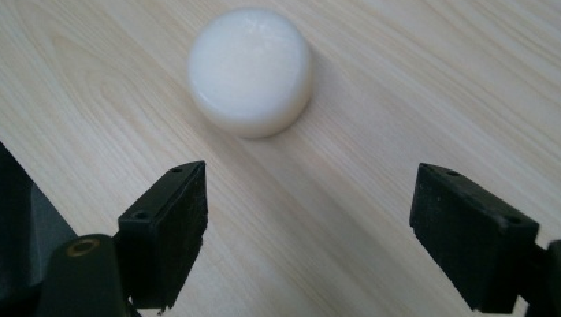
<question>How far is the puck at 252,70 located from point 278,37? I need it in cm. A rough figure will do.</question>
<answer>2 cm</answer>
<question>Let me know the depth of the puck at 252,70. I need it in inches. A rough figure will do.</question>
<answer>6 in</answer>
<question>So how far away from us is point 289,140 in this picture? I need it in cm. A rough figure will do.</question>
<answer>17 cm</answer>
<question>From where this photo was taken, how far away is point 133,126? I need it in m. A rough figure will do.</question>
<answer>0.18 m</answer>
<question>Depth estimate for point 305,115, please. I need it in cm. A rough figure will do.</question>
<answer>17 cm</answer>
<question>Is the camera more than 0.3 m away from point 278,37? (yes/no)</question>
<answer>No</answer>
